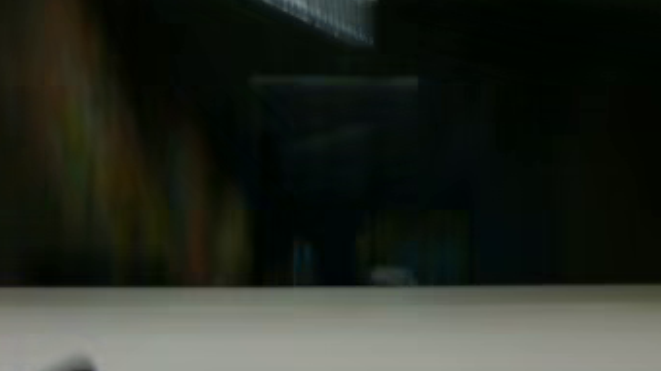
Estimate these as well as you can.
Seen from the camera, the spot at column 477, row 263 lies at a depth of 44.0 cm.
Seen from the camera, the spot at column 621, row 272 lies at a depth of 42.6 cm.
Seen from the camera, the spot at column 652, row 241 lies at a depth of 42.6 cm.
